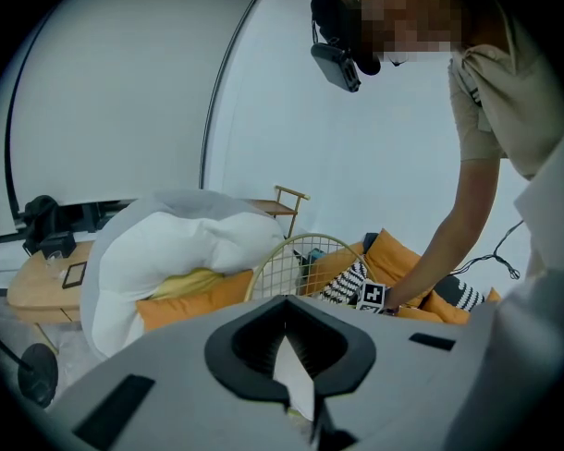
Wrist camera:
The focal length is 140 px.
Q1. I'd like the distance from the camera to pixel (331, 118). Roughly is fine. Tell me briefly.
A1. The range from the camera to pixel (331, 118) is 112 cm.

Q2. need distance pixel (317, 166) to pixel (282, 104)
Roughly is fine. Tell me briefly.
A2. The Euclidean distance from pixel (317, 166) to pixel (282, 104) measures 66 cm.

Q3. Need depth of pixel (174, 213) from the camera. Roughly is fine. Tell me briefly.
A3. The distance between the lens and pixel (174, 213) is 30 cm.

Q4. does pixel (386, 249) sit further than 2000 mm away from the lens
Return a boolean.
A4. false

